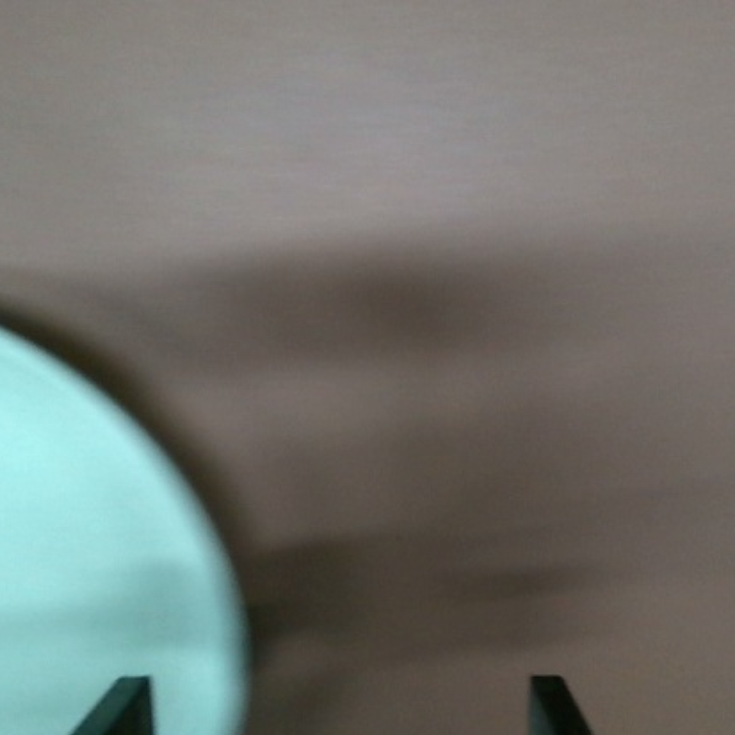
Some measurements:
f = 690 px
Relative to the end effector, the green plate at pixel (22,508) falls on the left.
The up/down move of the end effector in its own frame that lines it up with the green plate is 3.8 centimeters up.
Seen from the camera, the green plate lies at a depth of 19.7 centimeters.
